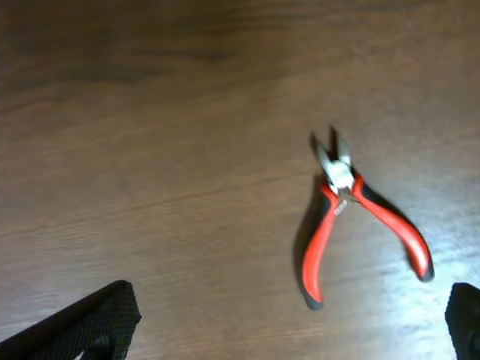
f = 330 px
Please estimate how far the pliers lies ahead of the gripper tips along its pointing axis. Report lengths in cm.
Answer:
~9.8 cm
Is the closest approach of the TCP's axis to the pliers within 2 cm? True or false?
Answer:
false
